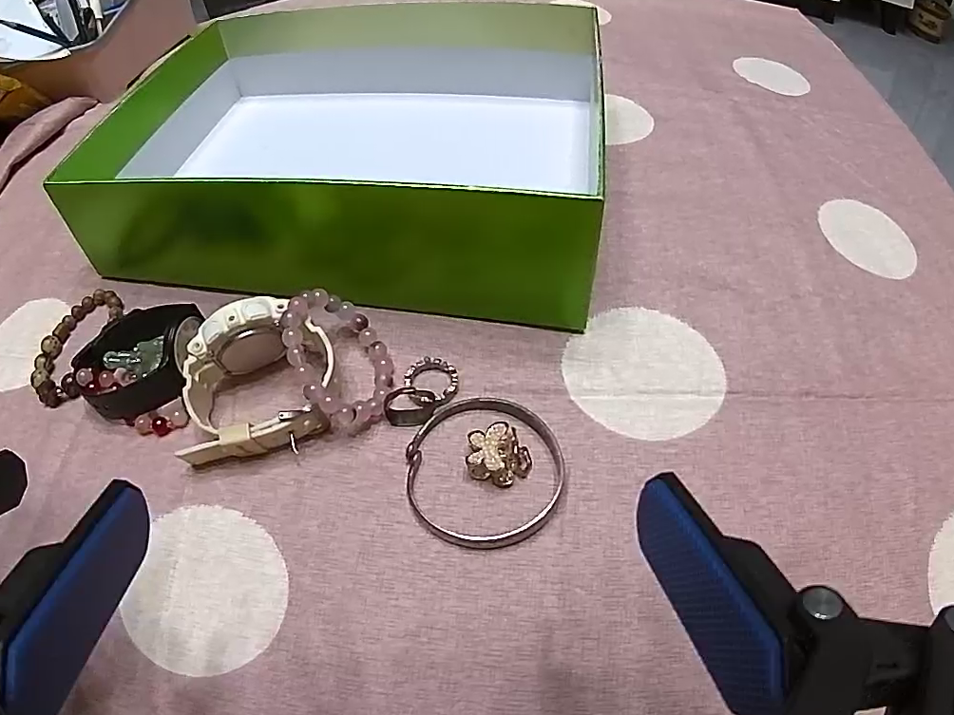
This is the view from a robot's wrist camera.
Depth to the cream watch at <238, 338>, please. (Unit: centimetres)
23.0 cm

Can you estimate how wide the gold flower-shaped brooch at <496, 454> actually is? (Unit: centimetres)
2.2 cm

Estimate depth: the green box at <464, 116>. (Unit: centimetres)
37.2 cm

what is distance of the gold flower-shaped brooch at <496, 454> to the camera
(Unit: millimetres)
204 mm

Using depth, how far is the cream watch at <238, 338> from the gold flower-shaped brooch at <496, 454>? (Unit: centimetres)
11.0 cm

